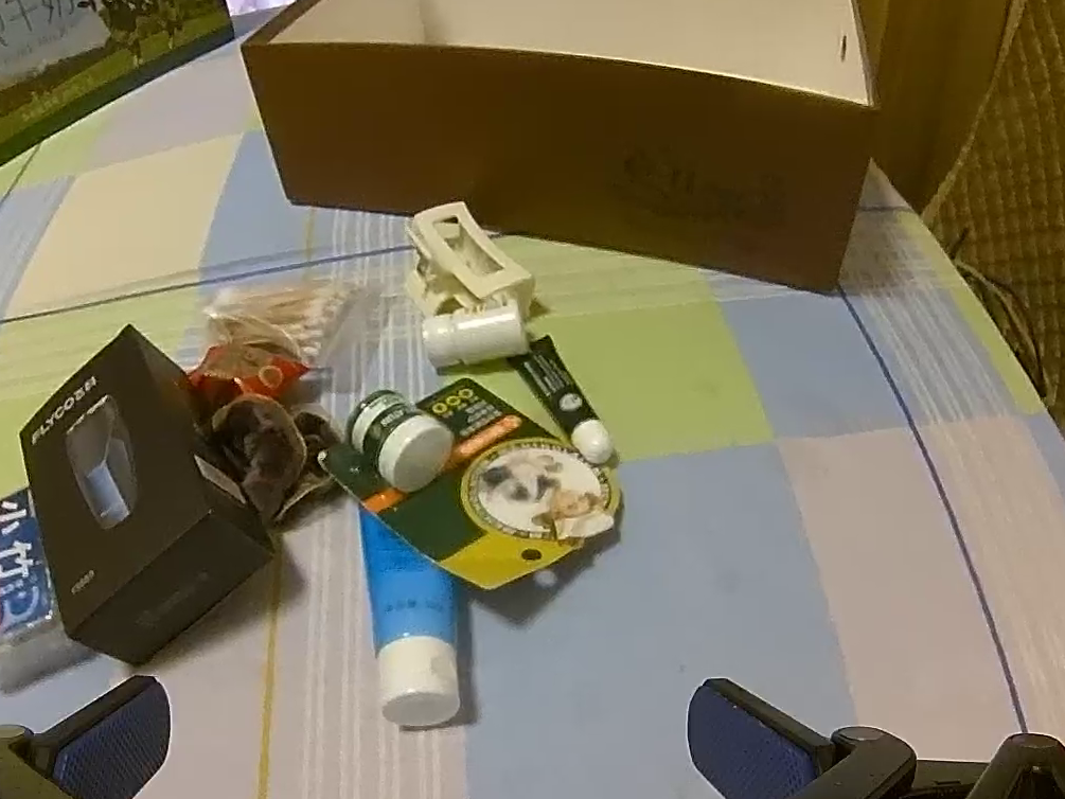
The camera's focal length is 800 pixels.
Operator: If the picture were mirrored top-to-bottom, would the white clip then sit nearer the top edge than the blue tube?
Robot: no
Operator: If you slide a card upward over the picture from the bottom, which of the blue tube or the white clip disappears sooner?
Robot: the blue tube
